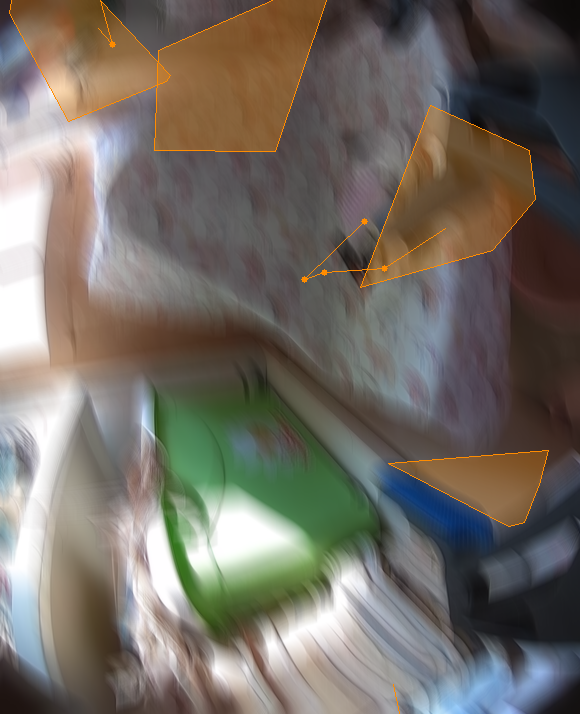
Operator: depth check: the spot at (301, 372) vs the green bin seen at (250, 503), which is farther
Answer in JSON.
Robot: {"answer": "spot at (301, 372)"}
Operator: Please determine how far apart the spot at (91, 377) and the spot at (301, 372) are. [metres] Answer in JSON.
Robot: {"answer_m": 0.443}
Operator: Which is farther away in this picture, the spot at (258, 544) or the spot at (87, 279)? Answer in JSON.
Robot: {"answer": "spot at (87, 279)"}
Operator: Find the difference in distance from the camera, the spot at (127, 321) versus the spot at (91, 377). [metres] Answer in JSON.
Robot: {"answer_m": 0.171}
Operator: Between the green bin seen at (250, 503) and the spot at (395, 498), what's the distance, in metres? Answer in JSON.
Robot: {"answer_m": 0.246}
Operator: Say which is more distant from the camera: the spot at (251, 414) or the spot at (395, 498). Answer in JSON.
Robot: {"answer": "spot at (251, 414)"}
